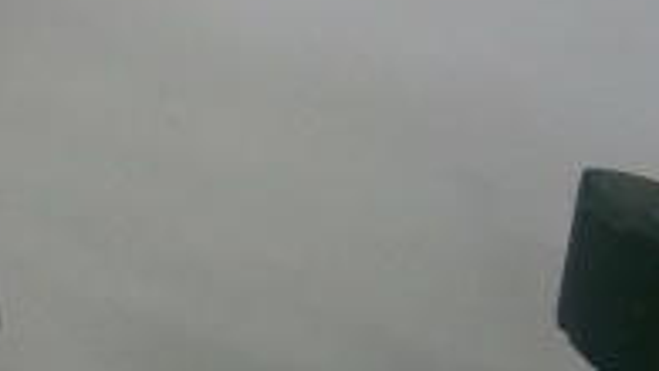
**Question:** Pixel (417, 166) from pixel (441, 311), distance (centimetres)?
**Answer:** 3.1cm

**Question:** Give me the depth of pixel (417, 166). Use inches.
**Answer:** 5.9in

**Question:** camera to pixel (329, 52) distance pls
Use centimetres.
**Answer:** 16.2cm

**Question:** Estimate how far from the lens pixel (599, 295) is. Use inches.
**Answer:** 3.6in

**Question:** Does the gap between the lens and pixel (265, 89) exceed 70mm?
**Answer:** yes

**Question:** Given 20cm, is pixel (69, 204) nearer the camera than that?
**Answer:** yes

